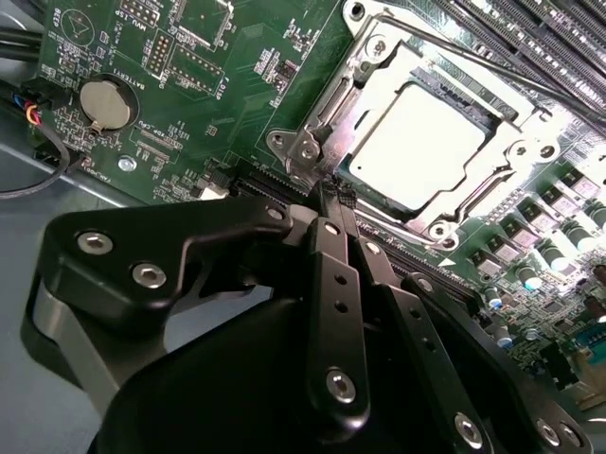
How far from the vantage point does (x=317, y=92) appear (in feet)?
0.475

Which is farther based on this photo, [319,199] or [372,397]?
[319,199]

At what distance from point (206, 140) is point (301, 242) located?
7.3 centimetres

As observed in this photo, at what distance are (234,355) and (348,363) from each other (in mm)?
21

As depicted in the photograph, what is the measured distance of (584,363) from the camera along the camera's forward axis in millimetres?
206

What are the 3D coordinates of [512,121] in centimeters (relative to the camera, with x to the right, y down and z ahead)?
(8.2, -4.0, 14.4)

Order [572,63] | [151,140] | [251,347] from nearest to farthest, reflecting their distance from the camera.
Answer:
[251,347]
[572,63]
[151,140]

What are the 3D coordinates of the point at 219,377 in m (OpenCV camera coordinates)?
(-0.014, 0.026, 0.064)

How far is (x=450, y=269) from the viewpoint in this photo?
0.618ft

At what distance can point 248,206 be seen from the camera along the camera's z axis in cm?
10.8

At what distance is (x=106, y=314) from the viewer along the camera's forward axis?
6.7 centimetres

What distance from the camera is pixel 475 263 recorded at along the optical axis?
0.180m

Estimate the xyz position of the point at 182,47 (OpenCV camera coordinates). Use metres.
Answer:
(-0.045, -0.067, 0.139)

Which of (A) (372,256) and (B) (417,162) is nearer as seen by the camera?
(A) (372,256)

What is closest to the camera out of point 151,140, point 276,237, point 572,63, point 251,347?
point 251,347

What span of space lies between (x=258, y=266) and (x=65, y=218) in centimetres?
5.0

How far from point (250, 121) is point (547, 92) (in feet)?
0.370

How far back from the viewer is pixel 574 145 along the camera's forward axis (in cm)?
14.9

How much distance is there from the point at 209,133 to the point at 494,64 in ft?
0.369

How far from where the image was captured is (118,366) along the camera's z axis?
64mm

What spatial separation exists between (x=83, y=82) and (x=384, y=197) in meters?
0.131

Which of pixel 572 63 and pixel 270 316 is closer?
pixel 270 316

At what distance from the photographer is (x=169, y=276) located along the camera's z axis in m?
0.073
